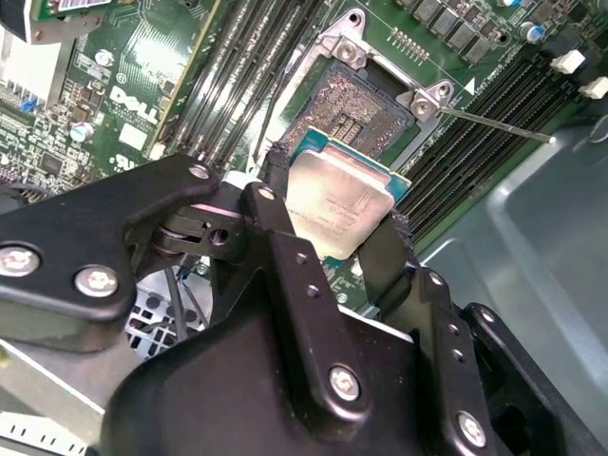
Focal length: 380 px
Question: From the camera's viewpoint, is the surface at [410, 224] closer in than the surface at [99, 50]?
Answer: no

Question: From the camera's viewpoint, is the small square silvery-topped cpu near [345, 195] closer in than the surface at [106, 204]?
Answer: no

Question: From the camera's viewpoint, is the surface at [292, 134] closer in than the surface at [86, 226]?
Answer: no

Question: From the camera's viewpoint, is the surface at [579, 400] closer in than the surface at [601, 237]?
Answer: yes

